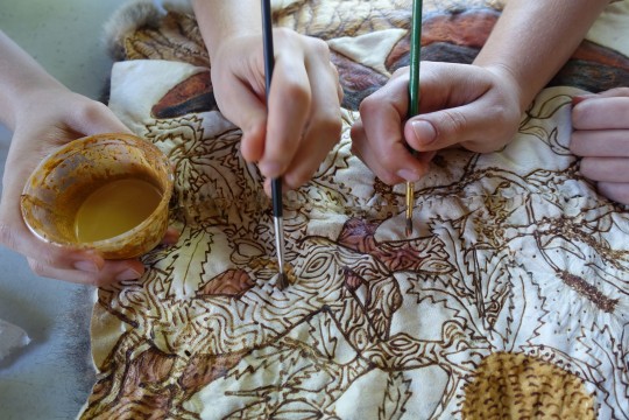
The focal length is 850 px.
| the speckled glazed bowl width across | 83 millimeters |
